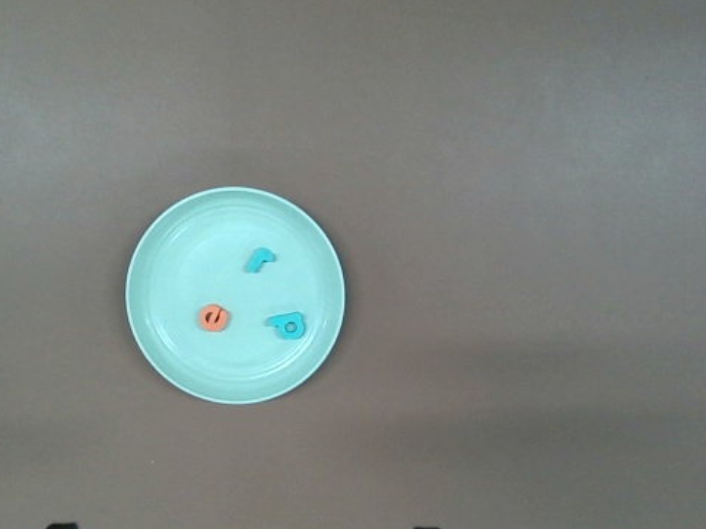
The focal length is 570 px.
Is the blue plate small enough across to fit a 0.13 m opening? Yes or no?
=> no
